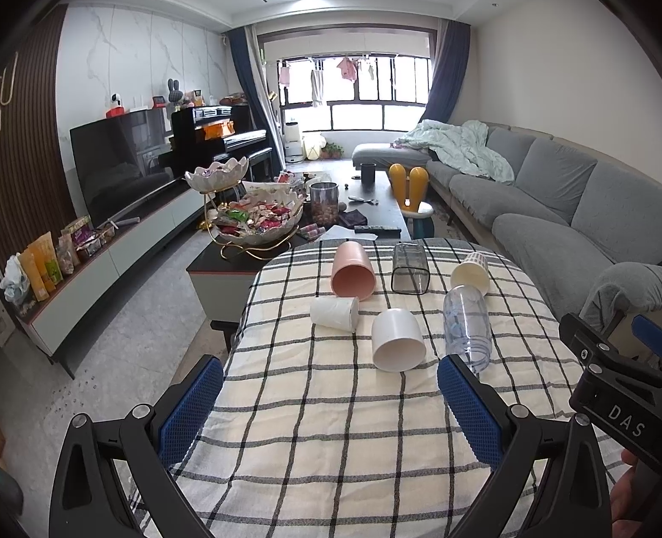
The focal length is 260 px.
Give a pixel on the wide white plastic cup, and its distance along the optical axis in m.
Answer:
[397,340], 0.286 m

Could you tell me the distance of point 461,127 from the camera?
7.199 feet

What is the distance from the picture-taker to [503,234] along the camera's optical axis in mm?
984

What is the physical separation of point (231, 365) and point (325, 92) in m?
4.667

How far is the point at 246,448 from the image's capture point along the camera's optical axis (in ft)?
0.751

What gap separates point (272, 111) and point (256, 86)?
17.72 inches

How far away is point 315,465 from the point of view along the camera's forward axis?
215mm

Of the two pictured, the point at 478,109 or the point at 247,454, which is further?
the point at 478,109

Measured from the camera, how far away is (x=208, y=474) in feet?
0.635

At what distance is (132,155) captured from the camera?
1445 millimetres

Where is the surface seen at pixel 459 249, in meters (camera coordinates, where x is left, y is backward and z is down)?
(-0.306, -0.568, -0.048)

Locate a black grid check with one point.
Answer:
(333, 439)

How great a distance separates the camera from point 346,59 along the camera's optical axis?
9.779ft

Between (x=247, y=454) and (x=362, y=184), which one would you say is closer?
(x=247, y=454)

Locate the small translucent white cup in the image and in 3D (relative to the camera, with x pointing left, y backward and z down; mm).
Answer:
(335, 313), at (-6, -362, 62)

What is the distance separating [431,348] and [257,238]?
524mm

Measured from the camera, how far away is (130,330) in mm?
1042

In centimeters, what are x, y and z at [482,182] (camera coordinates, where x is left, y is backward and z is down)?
(-98.8, -142.9, -58.0)

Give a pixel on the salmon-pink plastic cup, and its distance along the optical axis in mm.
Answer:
(353, 273), 436 mm

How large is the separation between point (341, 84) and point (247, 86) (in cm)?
174.8

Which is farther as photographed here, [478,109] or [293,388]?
[478,109]
